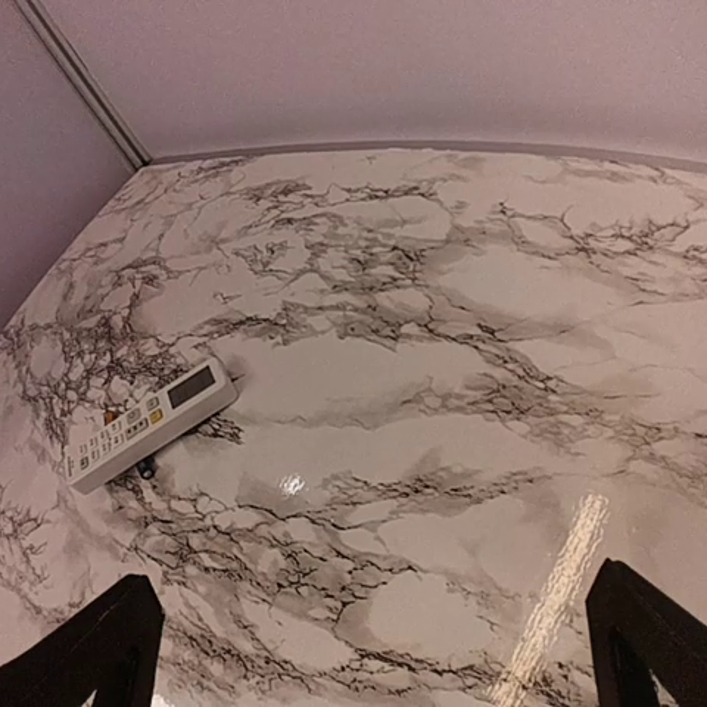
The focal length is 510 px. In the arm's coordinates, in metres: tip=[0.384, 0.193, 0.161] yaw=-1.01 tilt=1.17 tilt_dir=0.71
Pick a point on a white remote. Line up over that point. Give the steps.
White remote: at (202, 391)
Spot straight below the gripper: (483, 652)
Offset right in the picture ≈ -0.173 m
Offset up in the picture ≈ 0.178 m
Picture right, in the arm's axes = (cos(yaw), sin(yaw)) = (cos(-1.01), sin(-1.01)) = (0.532, -0.847)
Picture up, in the arm's axes = (-sin(yaw), cos(yaw)) = (0.847, 0.532)
Move = offset right · picture right + offset up · picture up = -0.173 · (0.532, -0.847) + 0.178 · (0.847, 0.532) = (0.059, 0.241) m
Goal = tip + move = (0.384, 0.193) + (0.059, 0.241) = (0.443, 0.434) m
Distance to move = √(0.059² + 0.241²) = 0.248 m
Lined up already (within 0.02 m)? 0.248 ≥ 0.02, so no
